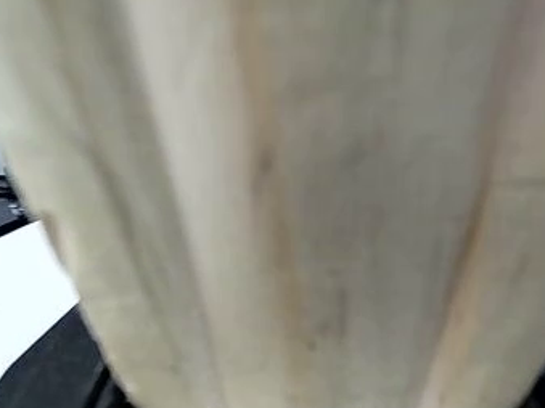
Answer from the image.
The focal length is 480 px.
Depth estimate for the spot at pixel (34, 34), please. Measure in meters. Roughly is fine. 0.04 m or so.
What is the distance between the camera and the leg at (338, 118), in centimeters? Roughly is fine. Roughly 4 cm from the viewpoint.
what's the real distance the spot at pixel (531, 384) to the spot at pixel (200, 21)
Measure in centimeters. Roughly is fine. Roughly 5 cm.
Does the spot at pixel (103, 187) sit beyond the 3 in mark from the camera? No.
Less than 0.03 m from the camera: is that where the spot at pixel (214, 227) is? No.
